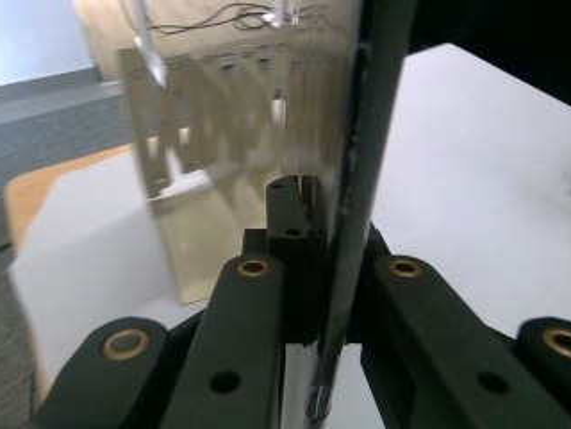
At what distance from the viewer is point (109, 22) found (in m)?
2.13

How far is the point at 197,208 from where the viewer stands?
1.389 feet

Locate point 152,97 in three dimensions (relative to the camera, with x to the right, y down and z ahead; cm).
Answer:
(-11.6, -10.2, 33.6)

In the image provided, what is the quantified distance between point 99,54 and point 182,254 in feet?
6.29

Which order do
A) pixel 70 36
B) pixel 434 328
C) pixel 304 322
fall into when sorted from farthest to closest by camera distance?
pixel 70 36, pixel 304 322, pixel 434 328

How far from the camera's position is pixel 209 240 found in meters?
0.40

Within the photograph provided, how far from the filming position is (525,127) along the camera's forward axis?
0.56m

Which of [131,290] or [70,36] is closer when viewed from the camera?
[131,290]

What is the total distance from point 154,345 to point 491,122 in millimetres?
616

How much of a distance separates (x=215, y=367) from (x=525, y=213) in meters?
0.49

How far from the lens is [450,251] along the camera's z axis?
0.41 metres

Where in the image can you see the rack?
[207, 161]

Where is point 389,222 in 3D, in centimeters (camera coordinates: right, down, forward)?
(11.5, 0.9, 42.8)

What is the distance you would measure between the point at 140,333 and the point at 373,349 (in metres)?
0.04

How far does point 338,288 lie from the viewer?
2.81 inches

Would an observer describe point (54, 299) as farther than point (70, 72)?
No

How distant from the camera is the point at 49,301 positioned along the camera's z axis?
343 millimetres

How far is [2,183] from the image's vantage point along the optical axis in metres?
1.32
